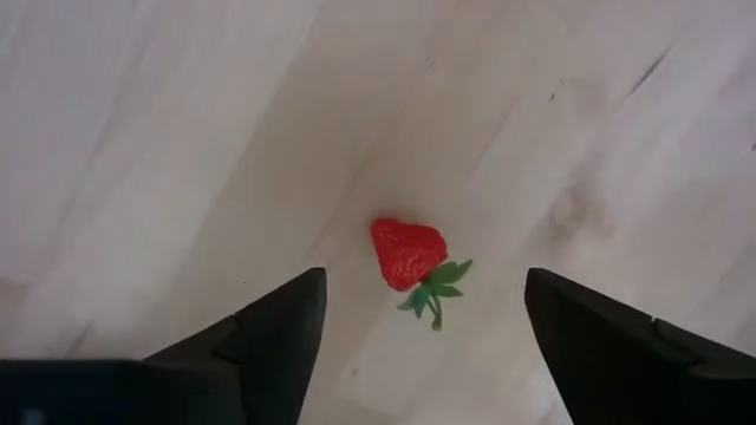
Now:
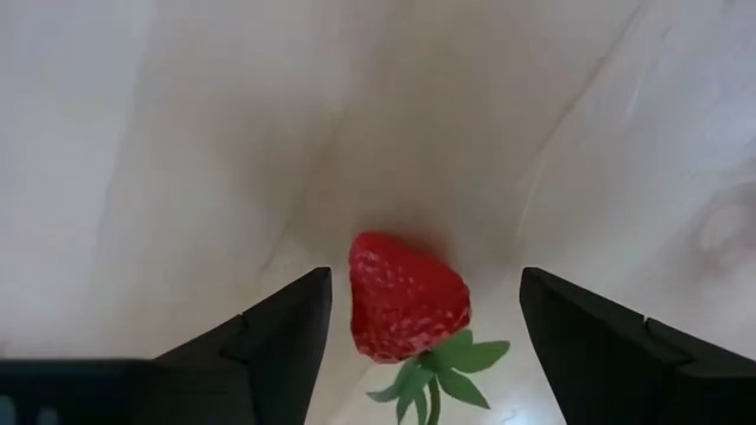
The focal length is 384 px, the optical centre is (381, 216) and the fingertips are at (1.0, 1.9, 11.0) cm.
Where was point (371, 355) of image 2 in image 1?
[394, 288]
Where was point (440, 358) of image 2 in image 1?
[433, 279]
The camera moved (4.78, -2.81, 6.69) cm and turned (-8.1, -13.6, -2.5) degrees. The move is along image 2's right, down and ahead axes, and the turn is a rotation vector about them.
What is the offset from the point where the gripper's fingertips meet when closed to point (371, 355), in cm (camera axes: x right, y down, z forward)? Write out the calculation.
Match in image 1: (394, 288)
Lens distortion: small
Corrected for the turn = (394, 288) rotated by (8.1, 13.6, 2.5) degrees = (485, 237)
Shift in y = 237 - 355 = -118 px
Pixels from centre = 237 - 216 = 21 px
Depth = (focal length · move down - pixels from centre · move ahead) / shift = (384 · (-2.81) - 21 · 6.69) / (-118) = (-1079.04 - 140.49) / (-118) = -1219.53 / (-118) = 10.3 cm
Right of the camera = (x - centre x) · depth / focal length = (371 - 381) · 10.3 / 384 = -0.3 cm
Down from the camera = (y - centre y) · depth / focal length = (355 - 216) · 10.3 / 384 = 3.7 cm
From the fingertips = (right, down, depth) - fingertips = (-0.3, 3.7, 10.3) - (1.0, 1.9, 11.0) = (-1.3, 1.8, -0.7) cm
Between the fingers? maybe
